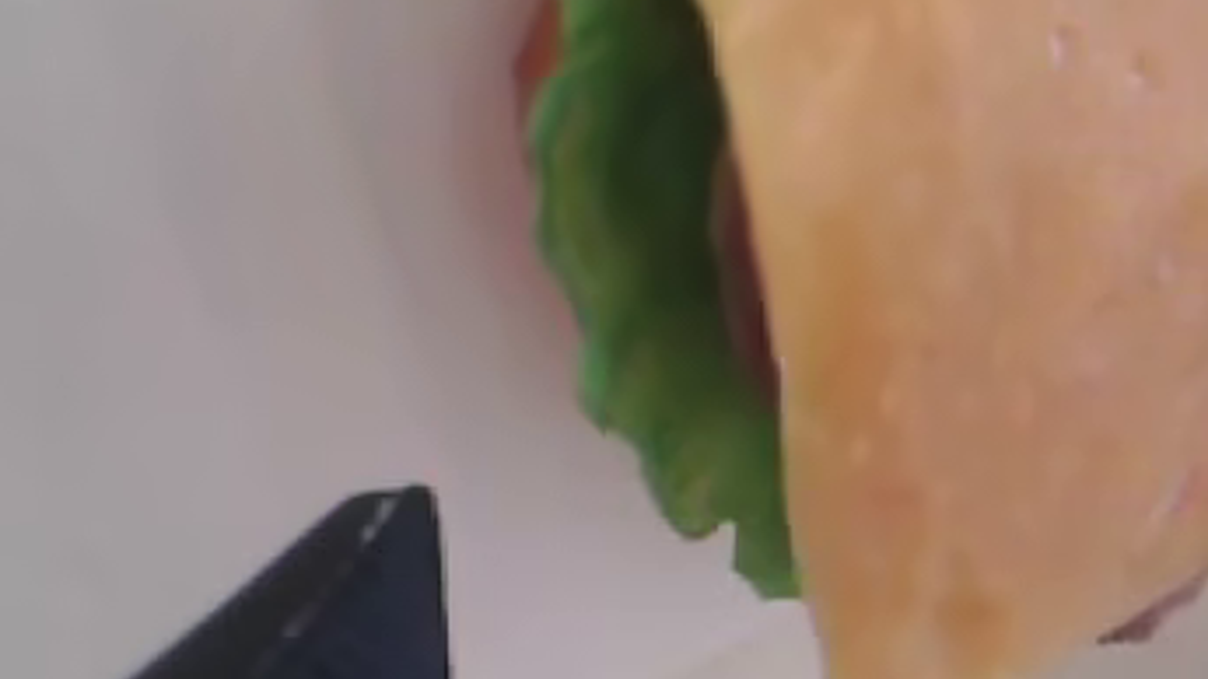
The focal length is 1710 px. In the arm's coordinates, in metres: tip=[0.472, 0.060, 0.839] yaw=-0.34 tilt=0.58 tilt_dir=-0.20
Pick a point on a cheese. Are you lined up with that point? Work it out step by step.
Cheese: at (1111, 75)
Going straight down, the gripper lands at: (594, 370)
Gap right in the picture ≈ 0.032 m
Gap up in the picture ≈ 0.028 m
Picture right, in the arm's axes = (cos(yaw), sin(yaw)) = (cos(-0.34), sin(-0.34)) = (0.943, -0.333)
Picture up, in the arm's axes = (-sin(yaw), cos(yaw)) = (0.333, 0.943)
Move = gap right * picture right + gap up * picture up = 0.032 * (0.943, -0.333) + 0.028 * (0.333, 0.943) = (0.040, 0.016) m
Target = tip + move = (0.472, 0.060) + (0.040, 0.016) = (0.512, 0.076) m
Distance to move = sqrt(0.040^2 + 0.016^2) = 0.043 m
Lined up (within 0.02 m)? 0.043 >= 0.02, so no
